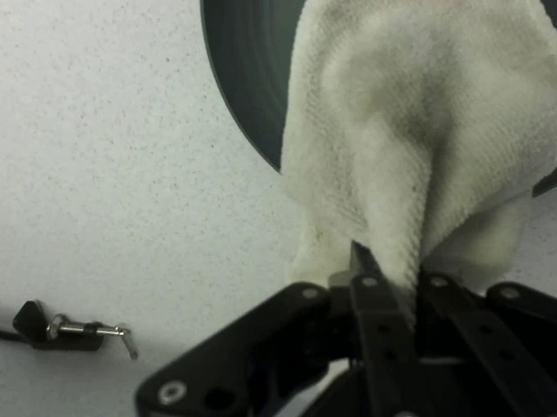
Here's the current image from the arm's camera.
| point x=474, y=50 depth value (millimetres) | 158 |
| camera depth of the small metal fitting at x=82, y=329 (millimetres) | 482 |
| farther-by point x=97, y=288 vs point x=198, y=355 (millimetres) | 362 |
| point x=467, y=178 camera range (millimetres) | 144 |
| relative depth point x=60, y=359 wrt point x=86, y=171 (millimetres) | 132 |
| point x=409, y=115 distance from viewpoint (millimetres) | 158 |
